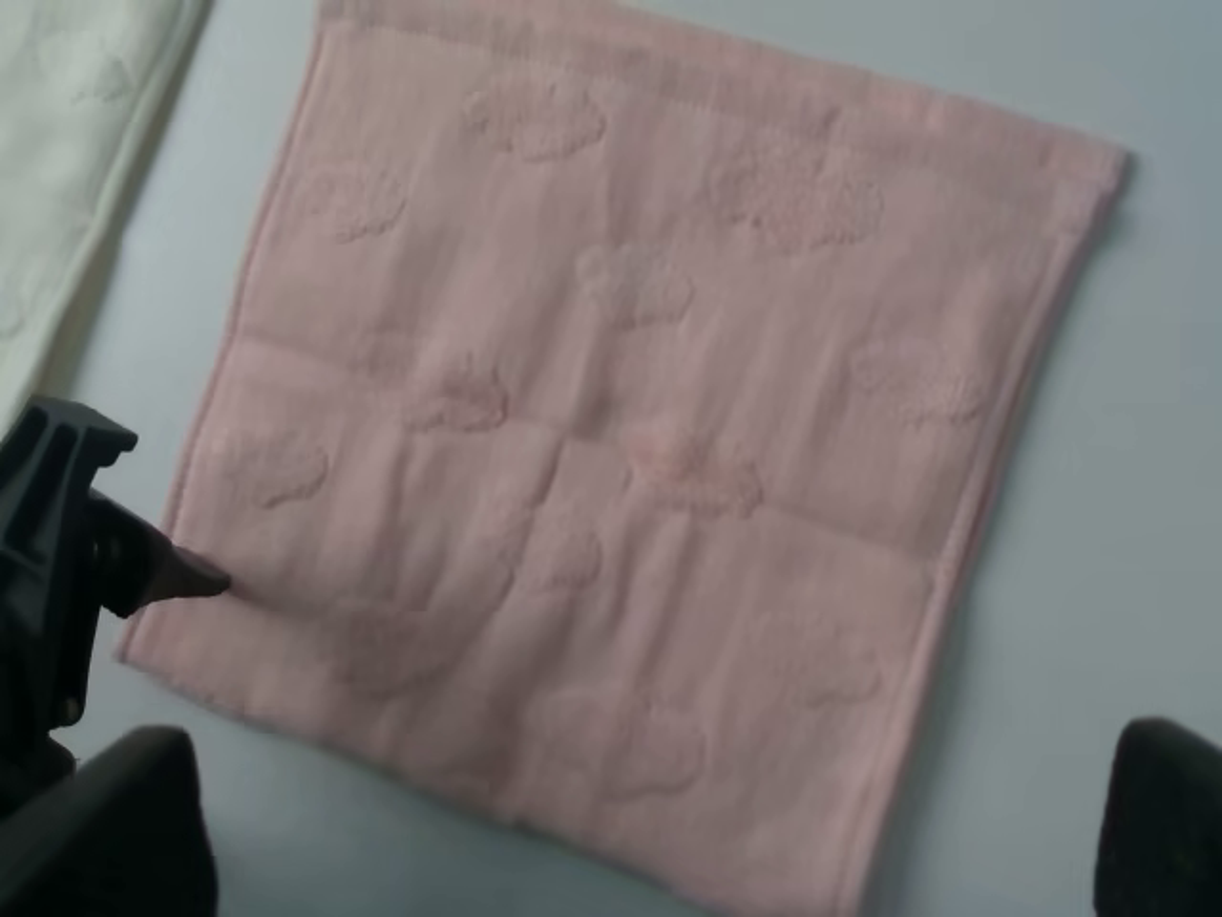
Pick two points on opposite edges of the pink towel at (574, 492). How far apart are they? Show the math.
True size ≈ 25.5 cm
Opposite edges: (463, 803), (739, 38)
Size in the image = √((739 - 463)² + (803 - 38)²) = 813 px
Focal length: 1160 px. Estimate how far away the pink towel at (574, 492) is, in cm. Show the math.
Depth = focal length × true size / size in the image = 1160 × 25.5 / 813 = 36.4 cm
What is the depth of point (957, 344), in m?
0.349
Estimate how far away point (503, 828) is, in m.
0.369
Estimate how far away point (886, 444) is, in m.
0.351
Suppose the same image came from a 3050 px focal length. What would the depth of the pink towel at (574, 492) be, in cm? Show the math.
Depth = focal length × true size / size in the image = 3050 × 25.5 / 813 = 95.7 cm
